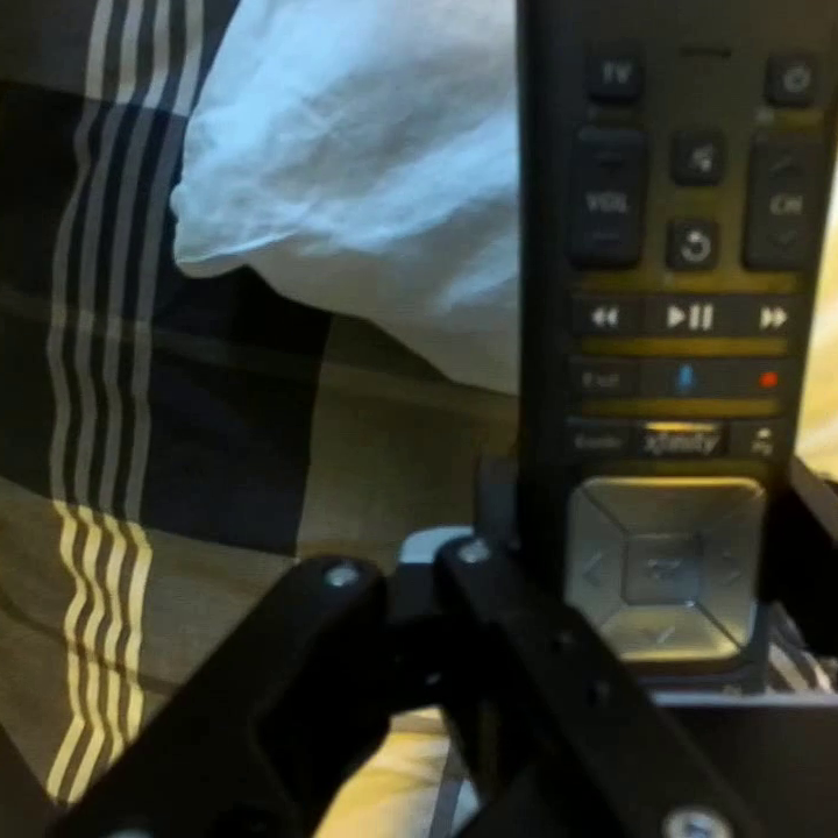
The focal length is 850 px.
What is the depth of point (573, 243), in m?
0.129
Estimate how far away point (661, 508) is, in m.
0.144
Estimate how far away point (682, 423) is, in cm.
14.0
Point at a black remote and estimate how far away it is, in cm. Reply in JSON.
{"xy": [684, 91], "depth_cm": 12.3}
